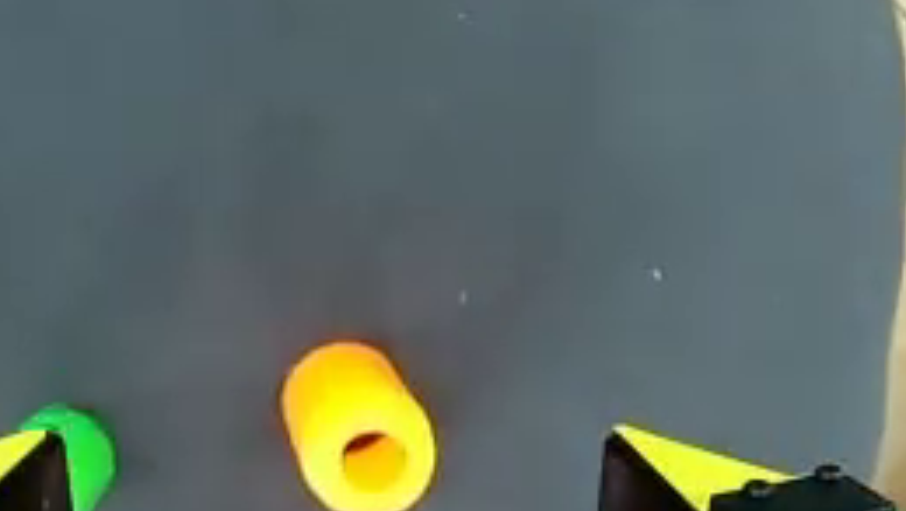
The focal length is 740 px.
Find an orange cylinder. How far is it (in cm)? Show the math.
Pixel: (358, 428)
Opposite edges: (298, 467), (415, 397)
Apparent size = √((415 − 298)² + (467 − 397)²) = 136 px
True size ≈ 2.8 cm
Distance from the camera = focal length × true size / apparent size = 740 × 2.8 / 136 = 15.2 cm
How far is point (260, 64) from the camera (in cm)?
19.2
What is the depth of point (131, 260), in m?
0.186
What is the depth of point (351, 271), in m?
0.192
